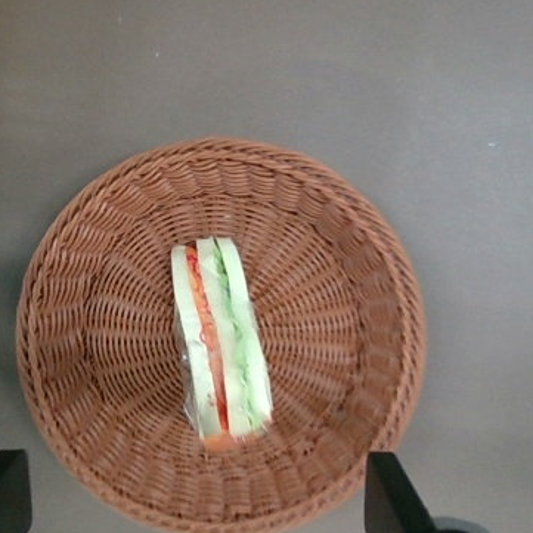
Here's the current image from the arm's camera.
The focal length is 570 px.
**Question:** State the lateral offset of the basket located at (86, 358) with respect to the gripper tips. (in cm)
**Answer:** left 11.3

**Question:** if the hand moves 40 cm straight ahead, does it still fall short of the basket located at (86, 358)
Reply YES or NO.
**Answer:** NO.

